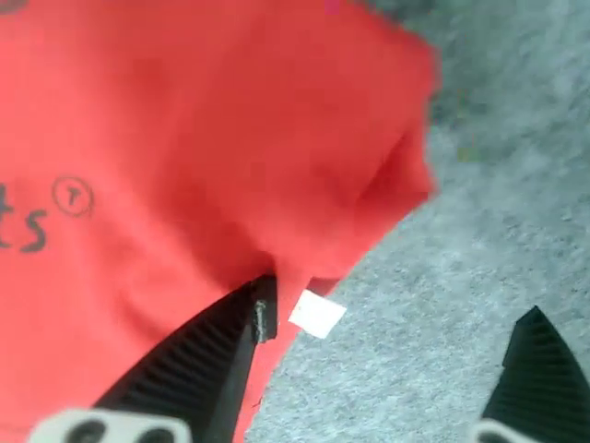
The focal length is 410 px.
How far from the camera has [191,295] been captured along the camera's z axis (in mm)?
133

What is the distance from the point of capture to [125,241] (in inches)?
4.92

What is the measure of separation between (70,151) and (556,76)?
5.41 inches

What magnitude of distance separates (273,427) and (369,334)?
70 mm

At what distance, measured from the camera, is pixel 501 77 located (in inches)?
4.65

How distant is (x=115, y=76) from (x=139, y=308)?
0.233 ft

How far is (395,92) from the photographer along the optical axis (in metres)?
0.107

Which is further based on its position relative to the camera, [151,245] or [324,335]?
[324,335]

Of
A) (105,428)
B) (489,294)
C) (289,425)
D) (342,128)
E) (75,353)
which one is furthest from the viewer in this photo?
(289,425)

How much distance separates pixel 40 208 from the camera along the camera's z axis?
0.392 feet

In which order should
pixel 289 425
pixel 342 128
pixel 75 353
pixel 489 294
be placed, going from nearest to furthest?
pixel 342 128 < pixel 75 353 < pixel 489 294 < pixel 289 425

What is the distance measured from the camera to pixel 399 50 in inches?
4.11

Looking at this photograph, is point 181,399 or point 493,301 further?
point 493,301

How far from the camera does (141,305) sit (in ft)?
0.438

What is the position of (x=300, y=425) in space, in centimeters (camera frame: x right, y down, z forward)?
(-0.2, 9.6, 19.7)

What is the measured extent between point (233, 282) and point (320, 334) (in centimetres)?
5.1

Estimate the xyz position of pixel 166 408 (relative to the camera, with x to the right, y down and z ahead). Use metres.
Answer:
(-0.027, 0.036, 0.081)

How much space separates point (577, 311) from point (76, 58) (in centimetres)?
19.9

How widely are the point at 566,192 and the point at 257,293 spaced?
0.109 m

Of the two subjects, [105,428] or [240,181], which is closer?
[105,428]

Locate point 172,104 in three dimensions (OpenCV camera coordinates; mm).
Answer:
(-34, -30, 107)

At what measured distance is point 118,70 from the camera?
0.336 feet

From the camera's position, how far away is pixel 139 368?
88 millimetres
